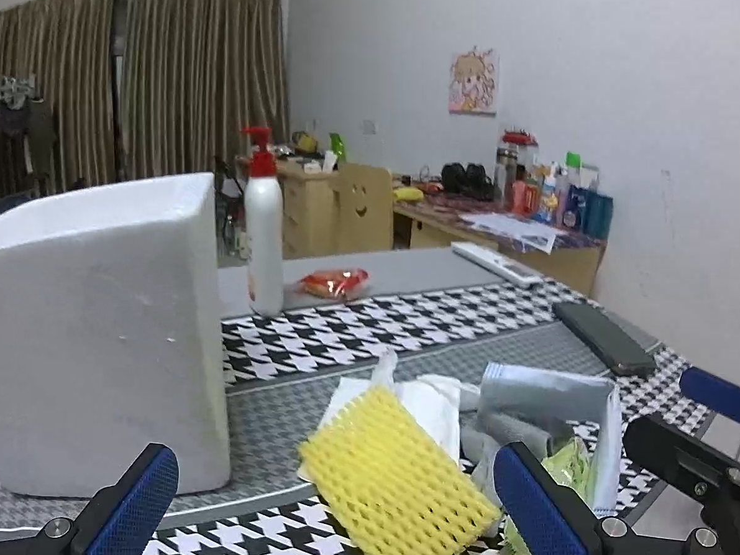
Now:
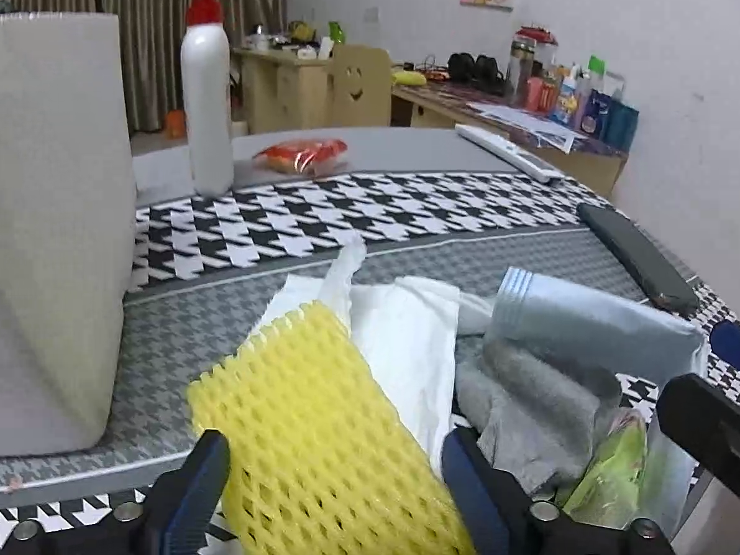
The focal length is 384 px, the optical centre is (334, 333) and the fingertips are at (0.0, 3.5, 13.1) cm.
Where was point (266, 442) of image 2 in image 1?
[359, 473]
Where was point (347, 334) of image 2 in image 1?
[400, 404]
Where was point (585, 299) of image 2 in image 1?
[538, 377]
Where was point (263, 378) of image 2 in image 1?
[352, 433]
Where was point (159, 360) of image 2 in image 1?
[260, 433]
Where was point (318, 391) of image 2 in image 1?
[389, 439]
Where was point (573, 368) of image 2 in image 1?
[535, 420]
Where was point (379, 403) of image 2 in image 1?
[429, 445]
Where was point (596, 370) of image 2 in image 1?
[552, 420]
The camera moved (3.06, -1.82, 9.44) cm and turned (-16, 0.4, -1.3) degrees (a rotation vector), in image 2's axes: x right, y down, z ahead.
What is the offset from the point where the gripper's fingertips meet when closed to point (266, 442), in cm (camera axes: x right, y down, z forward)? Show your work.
In image 1: (359, 473)
Lens distortion: small
Corrected for the turn = (359, 473) rotated by (16, -0.4, 1.3) degrees = (353, 360)
Disparity in x = 353 - 266 = 87 px
Pixels from centre = 353 - 334 = 19 px
Depth = (focal length * move right - pixels from centre * move ahead) / disparity = (384 * 3.06 - 19 * 9.44) / 87 = (1175.04 - 179.36) / 87 = 995.68 / 87 = 11.4 cm
Right of the camera = (x - centre x) * depth / focal length = (266 - 334) * 11.4 / 384 = -2.0 cm
Down from the camera = (y - centre y) * depth / focal length = (442 - 333) * 11.4 / 384 = 3.2 cm
Offset = (right, down, depth) - fingertips = (-2.0, 3.2, 11.4) - (0.0, 3.5, 13.1) = (-2.0, -0.3, -1.7) cm
Between the fingers? maybe
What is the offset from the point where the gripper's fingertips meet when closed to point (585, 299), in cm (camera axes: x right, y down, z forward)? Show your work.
In image 1: (538, 377)
Lens distortion: too large to triangulate
Depth by eye ≈ 11.9 cm
Right of the camera ≈ 9.2 cm
Down from the camera ≈ -1.3 cm
Offset = (right, down, depth) - fingertips = (9.2, -1.3, 11.9) - (0.0, 3.5, 13.1) = (9.2, -4.8, -1.2) cm
Between the fingers? no
